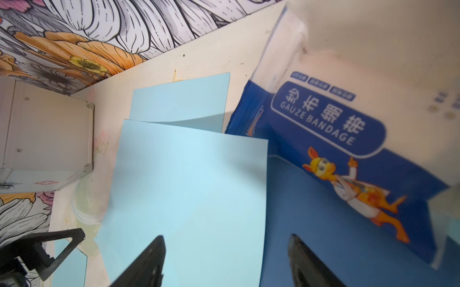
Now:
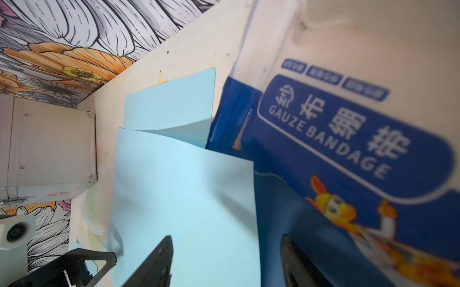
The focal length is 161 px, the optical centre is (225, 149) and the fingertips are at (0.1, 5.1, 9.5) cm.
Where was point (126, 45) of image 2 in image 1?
[142, 44]
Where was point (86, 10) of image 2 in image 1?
[115, 10]
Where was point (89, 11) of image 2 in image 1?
[118, 12]
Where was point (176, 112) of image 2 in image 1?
[189, 107]
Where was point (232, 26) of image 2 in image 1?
[247, 42]
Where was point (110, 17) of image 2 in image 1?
[135, 19]
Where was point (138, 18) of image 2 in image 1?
[161, 23]
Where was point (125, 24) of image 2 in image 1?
[147, 26]
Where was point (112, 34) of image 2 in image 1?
[132, 33]
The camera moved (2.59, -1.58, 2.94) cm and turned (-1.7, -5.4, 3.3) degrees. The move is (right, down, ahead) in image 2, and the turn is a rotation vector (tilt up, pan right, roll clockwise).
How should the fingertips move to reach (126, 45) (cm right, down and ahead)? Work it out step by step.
Match in image 1: (142, 44)
Lens distortion: small
Corrected for the turn = (142, 44) rotated by (1.7, 5.4, -3.3) degrees = (153, 46)
Disparity in x = 153 − 126 = 27 px
Pixels from centre = 153 − 225 = -72 px
Depth = (focal length × move right − pixels from centre × move ahead) ÷ disparity = (161 × 2.59 − (-72) × 2.94) ÷ 27 = (416.99 − (-211.68)) ÷ 27 = 628.67 ÷ 27 = 23.3 cm
Right of the camera ≈ -14.4 cm
Down from the camera ≈ -14.1 cm
Offset = (right, down, depth) − fingertips = (-14.4, -14.1, 23.3) − (0.1, 5.1, 9.5) = (-14.5, -19.2, 13.8) cm
Between the fingers? no
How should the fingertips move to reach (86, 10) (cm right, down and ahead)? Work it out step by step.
Match in image 1: (115, 10)
Lens distortion: small
Corrected for the turn = (115, 10) rotated by (1.7, 5.4, -3.3) degrees = (126, 16)
Disparity in x = 126 − 86 = 40 px
Pixels from centre = 126 − 225 = -99 px
Depth = (focal length × move right − pixels from centre × move ahead) ÷ disparity = (161 × 2.59 − (-99) × 2.94) ÷ 40 = (416.99 − (-291.06)) ÷ 40 = 708.05 ÷ 40 = 17.7 cm
Right of the camera ≈ -15.3 cm
Down from the camera ≈ -14.3 cm
Offset = (right, down, depth) − fingertips = (-15.3, -14.3, 17.7) − (0.1, 5.1, 9.5) = (-15.4, -19.4, 8.2) cm
Between the fingers? no
